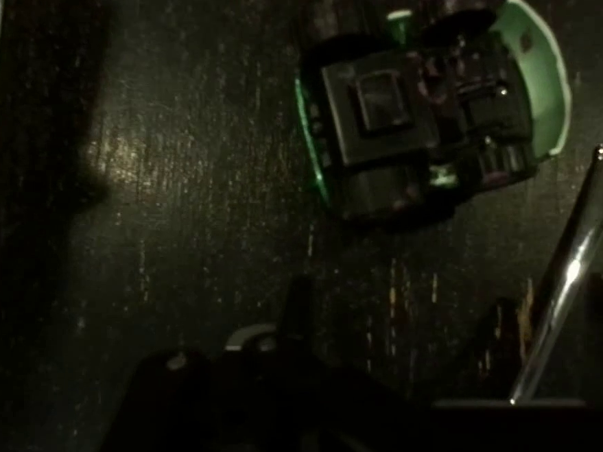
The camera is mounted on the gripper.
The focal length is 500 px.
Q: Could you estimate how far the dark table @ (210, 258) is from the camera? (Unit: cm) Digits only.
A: 18.9
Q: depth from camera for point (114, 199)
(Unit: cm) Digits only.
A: 19.3
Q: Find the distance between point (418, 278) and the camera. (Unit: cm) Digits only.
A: 18.4
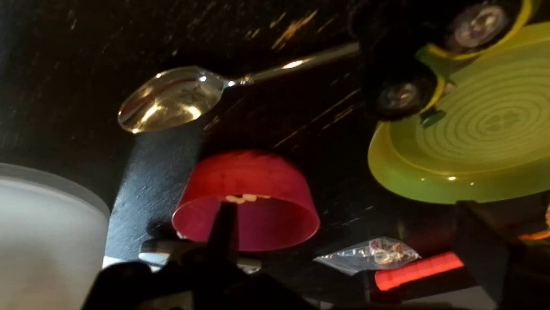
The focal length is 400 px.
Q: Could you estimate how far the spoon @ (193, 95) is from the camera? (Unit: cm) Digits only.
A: 24.0
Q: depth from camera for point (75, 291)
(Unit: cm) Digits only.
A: 34.9
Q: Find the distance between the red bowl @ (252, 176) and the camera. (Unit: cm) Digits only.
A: 28.4
